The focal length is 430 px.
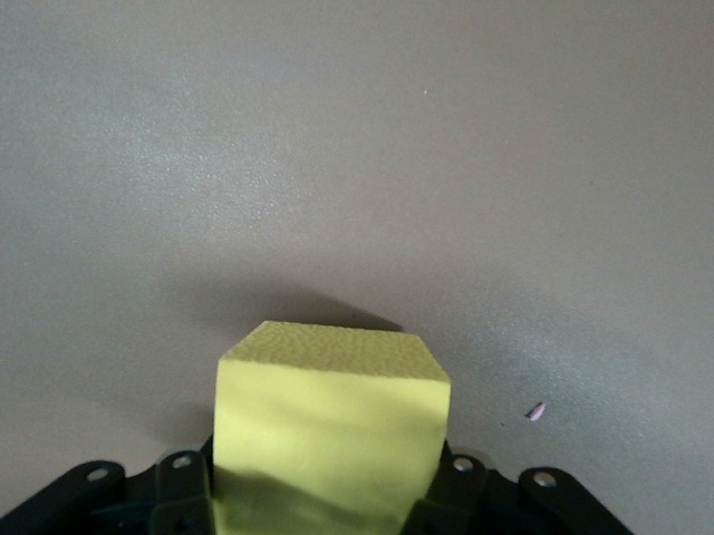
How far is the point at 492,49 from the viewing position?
0.172 metres

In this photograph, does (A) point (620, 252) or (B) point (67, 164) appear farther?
(A) point (620, 252)

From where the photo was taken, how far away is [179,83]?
6.38 inches

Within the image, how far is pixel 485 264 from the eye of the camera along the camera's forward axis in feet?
0.580

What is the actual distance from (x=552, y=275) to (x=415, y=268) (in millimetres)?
58

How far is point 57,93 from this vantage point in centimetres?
15.9

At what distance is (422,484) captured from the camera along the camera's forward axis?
0.115 metres

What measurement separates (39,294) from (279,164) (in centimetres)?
10.3

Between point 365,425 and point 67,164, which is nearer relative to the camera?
point 365,425

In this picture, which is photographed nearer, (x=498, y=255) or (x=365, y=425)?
(x=365, y=425)

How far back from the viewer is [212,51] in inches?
6.40

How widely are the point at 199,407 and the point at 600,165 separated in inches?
7.52

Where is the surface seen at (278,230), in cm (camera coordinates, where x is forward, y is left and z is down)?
(16.9, 3.2, -1.6)

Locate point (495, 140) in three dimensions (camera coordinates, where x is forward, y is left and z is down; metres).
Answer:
(0.174, -0.055, -0.053)

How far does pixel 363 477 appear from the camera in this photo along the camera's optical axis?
0.370ft

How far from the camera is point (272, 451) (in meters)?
0.111

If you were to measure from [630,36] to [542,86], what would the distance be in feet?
0.142

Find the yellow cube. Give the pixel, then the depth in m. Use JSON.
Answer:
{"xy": [330, 429], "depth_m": 0.111}
